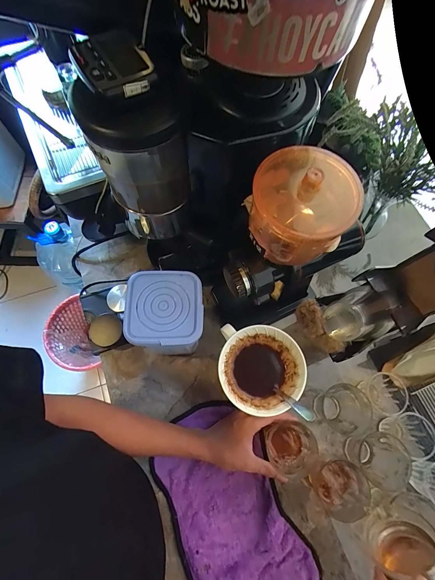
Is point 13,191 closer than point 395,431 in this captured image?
No

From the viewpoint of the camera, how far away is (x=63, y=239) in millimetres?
1134

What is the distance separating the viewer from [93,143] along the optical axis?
0.931 feet

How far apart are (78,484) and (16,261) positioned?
63.36 inches

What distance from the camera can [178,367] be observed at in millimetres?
538

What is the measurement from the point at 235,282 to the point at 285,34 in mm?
264

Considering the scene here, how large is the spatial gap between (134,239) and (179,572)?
60.2 centimetres

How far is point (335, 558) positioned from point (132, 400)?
41.9cm

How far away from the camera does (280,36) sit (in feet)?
0.665

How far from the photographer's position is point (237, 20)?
199 millimetres

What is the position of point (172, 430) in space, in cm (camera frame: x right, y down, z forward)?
(-6.8, 21.5, 42.8)

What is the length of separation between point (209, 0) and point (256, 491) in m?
0.607

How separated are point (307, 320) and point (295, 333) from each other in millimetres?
153

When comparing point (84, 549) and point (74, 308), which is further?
point (74, 308)

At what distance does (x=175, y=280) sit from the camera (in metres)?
0.397

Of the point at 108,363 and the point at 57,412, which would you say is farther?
the point at 108,363

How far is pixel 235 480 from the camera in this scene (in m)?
0.475

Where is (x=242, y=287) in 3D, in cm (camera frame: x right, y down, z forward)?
(3.7, -0.4, 40.0)

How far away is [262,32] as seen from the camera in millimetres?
202

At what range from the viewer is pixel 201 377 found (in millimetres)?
532

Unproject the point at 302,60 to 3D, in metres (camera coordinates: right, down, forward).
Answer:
(0.067, -0.182, 0.221)

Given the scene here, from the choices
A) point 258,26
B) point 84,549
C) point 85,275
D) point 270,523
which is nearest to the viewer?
point 258,26

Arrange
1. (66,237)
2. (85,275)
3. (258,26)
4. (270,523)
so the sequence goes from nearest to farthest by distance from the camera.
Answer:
(258,26)
(270,523)
(85,275)
(66,237)
